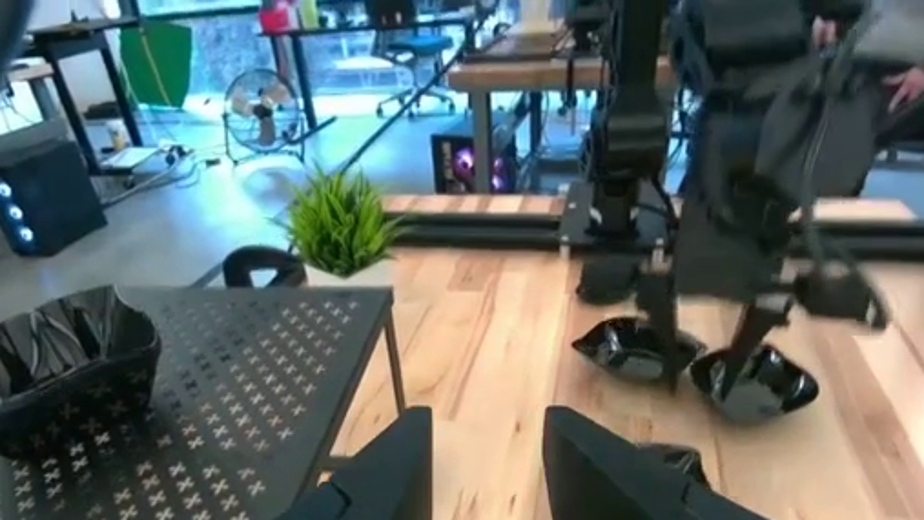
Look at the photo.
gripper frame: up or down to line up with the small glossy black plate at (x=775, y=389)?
down
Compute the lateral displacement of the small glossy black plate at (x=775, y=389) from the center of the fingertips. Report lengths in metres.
0.247 to the right
